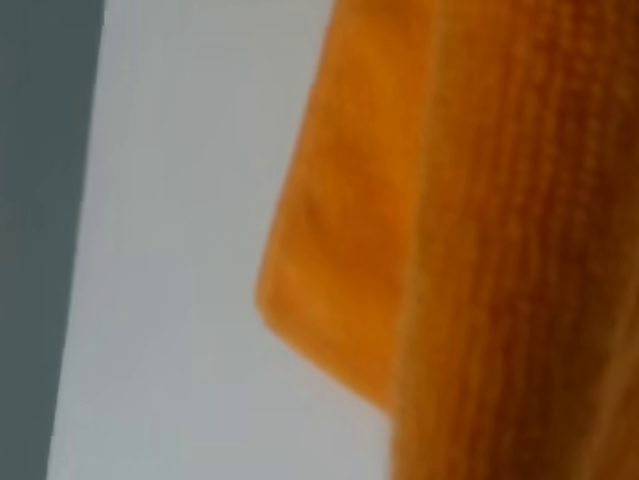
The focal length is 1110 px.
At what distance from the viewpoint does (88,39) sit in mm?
541

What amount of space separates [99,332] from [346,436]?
13.3 cm

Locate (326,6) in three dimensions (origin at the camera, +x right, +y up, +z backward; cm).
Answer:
(0.2, 7.0, -34.0)

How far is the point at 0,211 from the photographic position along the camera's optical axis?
21.71 inches

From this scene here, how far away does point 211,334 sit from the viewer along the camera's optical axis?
38.7 centimetres

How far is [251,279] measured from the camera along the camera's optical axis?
0.370m

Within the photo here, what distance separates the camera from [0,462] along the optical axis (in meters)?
0.593

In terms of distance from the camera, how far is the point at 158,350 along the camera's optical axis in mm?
408

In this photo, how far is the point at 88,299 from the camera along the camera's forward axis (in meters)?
0.438

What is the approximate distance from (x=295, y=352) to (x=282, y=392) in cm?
1.5

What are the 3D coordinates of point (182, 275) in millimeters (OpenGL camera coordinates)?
(-48, -13, -397)

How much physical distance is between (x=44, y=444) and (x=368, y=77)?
366 mm

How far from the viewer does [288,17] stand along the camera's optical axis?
0.352 meters

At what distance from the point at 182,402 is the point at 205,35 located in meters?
0.128

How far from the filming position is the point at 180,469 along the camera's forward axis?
40.2 cm

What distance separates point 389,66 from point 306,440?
4.84 inches

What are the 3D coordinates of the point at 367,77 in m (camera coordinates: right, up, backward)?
(0.013, 0.045, -0.314)
